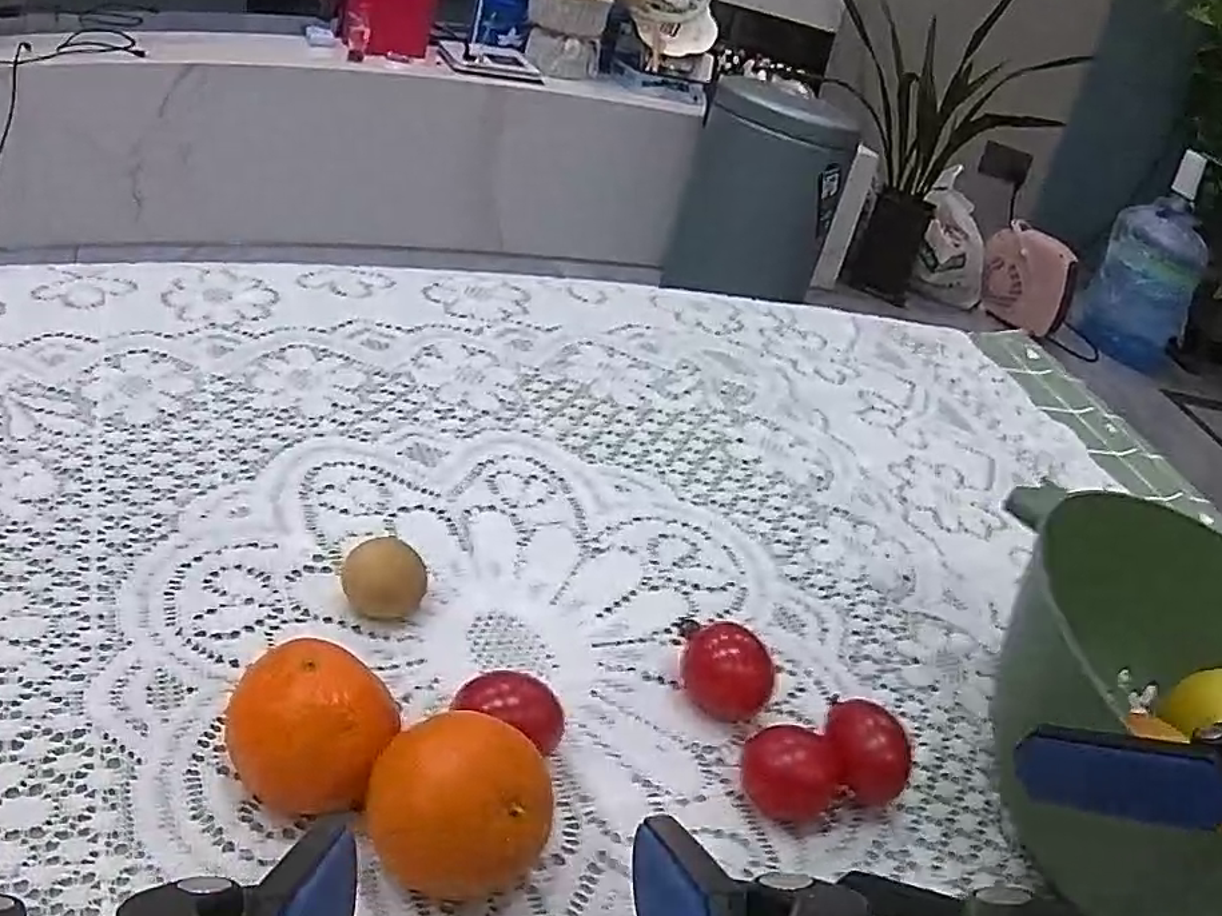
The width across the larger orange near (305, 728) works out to 4.0 centimeters.
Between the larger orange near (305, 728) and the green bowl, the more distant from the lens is the green bowl.
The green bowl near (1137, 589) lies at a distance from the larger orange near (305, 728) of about 32.9 centimeters.
